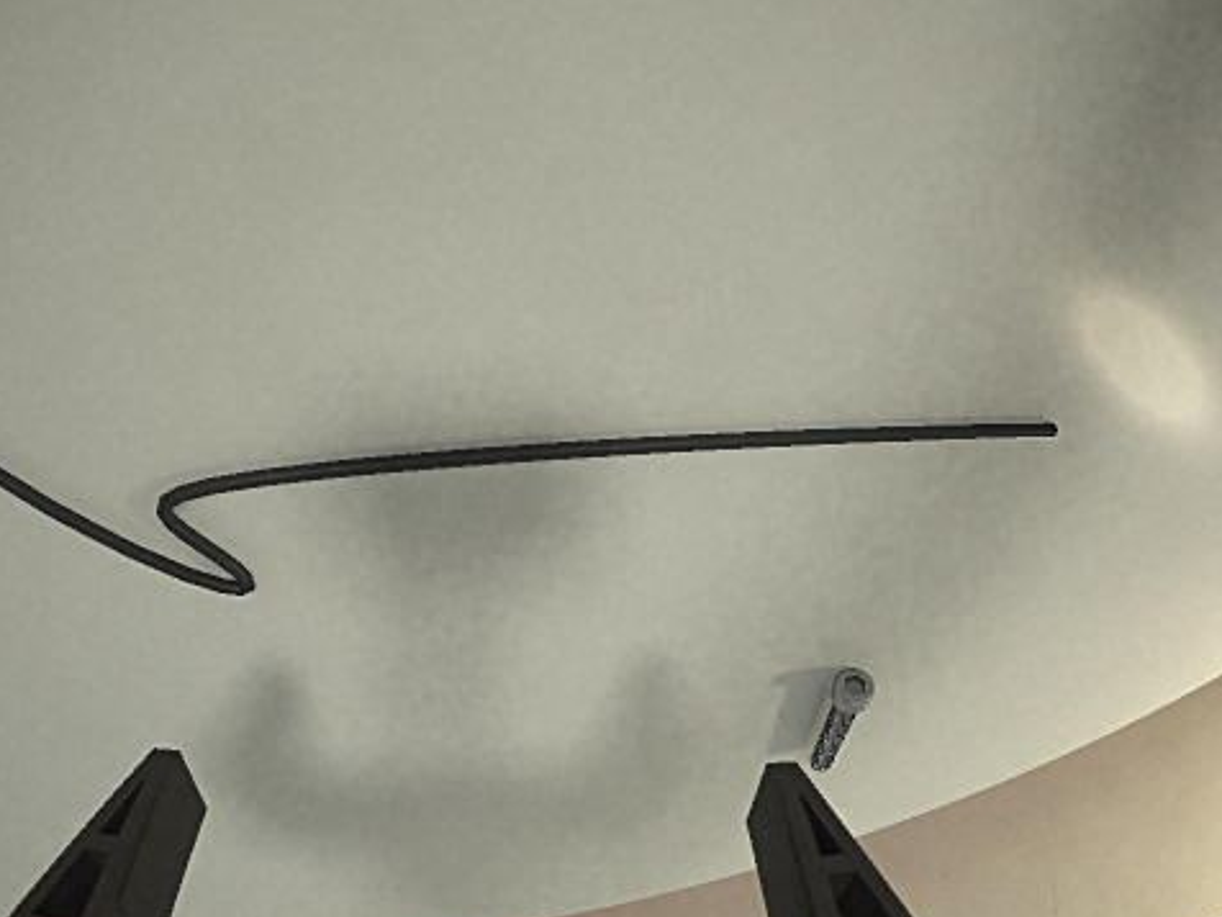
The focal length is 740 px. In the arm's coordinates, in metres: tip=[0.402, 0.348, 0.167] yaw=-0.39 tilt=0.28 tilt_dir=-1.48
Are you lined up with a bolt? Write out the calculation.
Bolt: pixel (848, 702)
Where the gripper would land: (442, 499)
Gap right in the image ≈ 0.127 m
Gap up in the image ≈ -0.097 m
Image right, in the arm's axes = (cos(yaw), sin(yaw)) = (cos(-0.39), sin(-0.39)) = (0.925, -0.380)
Image up, in the arm's axes = (-sin(yaw), cos(yaw)) = (0.380, 0.925)
Move = gap right × image right + gap up × image up = 0.127 × (0.925, -0.380) + (-0.097) × (0.380, 0.925) = (0.081, -0.138) m
Target = tip + move = (0.402, 0.348) + (0.081, -0.138) = (0.483, 0.210) m
Length of the move = √(0.081² + (-0.138)²) = 0.160 m
Lined up (within 0.02 m)? 0.160 ≥ 0.02, so no
